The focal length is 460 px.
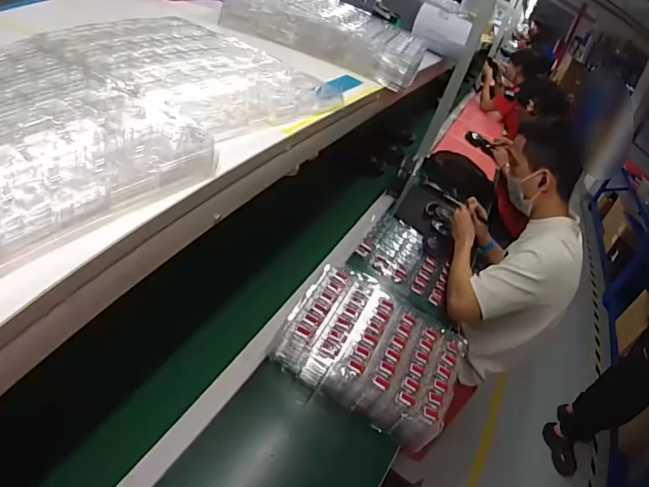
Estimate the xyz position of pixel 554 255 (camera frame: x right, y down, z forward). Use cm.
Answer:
(58.9, 0.2, 105.9)

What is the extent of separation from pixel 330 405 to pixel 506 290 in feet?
1.742

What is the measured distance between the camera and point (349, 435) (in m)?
0.765

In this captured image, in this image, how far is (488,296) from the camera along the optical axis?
1.037 m

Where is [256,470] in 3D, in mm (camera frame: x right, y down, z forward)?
(-96, 350, 640)

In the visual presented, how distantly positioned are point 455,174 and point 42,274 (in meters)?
1.709

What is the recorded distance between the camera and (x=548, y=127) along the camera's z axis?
107.6cm

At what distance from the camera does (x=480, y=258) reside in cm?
148.6

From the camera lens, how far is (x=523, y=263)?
1080mm

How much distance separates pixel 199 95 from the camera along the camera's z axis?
1.428 ft

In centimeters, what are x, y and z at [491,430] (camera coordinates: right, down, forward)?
(86.0, 84.9, 200.0)

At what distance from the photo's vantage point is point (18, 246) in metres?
0.227

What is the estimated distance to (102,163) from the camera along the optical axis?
0.971 feet

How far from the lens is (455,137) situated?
2142mm
